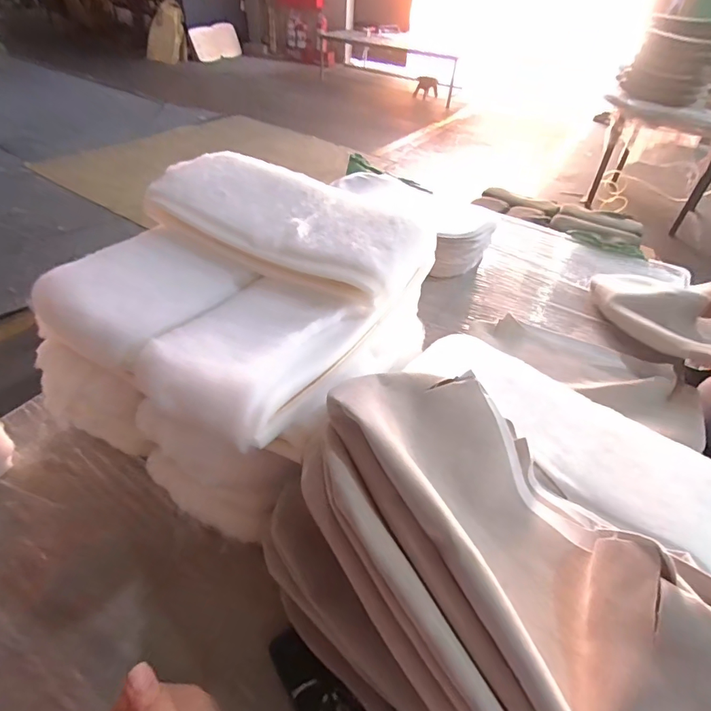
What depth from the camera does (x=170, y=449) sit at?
1.835 ft

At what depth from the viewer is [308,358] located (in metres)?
0.523

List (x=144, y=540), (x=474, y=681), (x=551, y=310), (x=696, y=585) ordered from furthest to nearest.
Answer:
1. (x=551, y=310)
2. (x=144, y=540)
3. (x=696, y=585)
4. (x=474, y=681)

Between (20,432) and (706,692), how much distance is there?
91.2cm

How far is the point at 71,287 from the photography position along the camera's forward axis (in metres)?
0.572

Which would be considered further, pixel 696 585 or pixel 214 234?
pixel 214 234

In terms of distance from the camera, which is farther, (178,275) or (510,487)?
(178,275)

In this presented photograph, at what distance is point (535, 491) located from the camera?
0.554 m

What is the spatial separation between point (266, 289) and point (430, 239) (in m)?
0.261

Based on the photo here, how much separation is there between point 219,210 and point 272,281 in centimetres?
14.3

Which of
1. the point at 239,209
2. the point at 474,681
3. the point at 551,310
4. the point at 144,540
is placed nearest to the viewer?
the point at 474,681

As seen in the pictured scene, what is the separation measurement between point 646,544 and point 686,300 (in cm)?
82.9

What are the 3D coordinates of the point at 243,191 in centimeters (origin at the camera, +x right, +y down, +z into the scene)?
(-18.4, -26.9, 72.1)

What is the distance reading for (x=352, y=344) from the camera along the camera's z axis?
0.579 m

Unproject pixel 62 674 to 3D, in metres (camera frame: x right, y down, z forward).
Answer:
(-0.339, 0.370, 0.509)

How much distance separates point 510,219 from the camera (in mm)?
1492

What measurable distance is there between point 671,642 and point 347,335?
42.6cm

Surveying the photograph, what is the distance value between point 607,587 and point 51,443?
30.90 inches

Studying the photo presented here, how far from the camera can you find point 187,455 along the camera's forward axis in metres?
0.538

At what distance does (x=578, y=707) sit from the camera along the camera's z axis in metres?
0.351

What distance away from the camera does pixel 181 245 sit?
69.3 cm

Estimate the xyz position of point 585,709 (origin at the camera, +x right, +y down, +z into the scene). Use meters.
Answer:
(0.182, 0.280, 0.347)

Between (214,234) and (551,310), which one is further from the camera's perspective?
(551,310)
